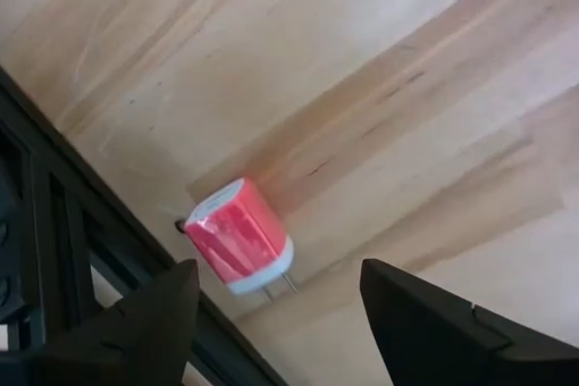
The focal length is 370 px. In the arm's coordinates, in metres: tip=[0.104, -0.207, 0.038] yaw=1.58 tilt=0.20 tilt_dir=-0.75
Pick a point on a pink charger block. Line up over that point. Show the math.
Pink charger block: pixel (236, 233)
Spot straight below the gripper: (289, 199)
Gap right in the image ~ -0.018 m
Gap up in the image ~ -0.006 m
Image right, in the arm's axes = (cos(yaw), sin(yaw)) = (cos(1.58), sin(1.58)) = (-0.009, 1.000)
Image up, in the arm's axes = (-sin(yaw), cos(yaw)) = (-1.000, -0.009)
Move = gap right * image right + gap up * image up = -0.018 * (-0.009, 1.000) + (-0.006) * (-1.000, -0.009) = (0.006, -0.018) m
New position = tip + move = (0.104, -0.207) + (0.006, -0.018) = (0.110, -0.225) m
Length of the move = sqrt(0.006**2 + (-0.018)**2) = 0.019 m
Lined up already (within 0.02 m)? 0.019 < 0.02, so yes
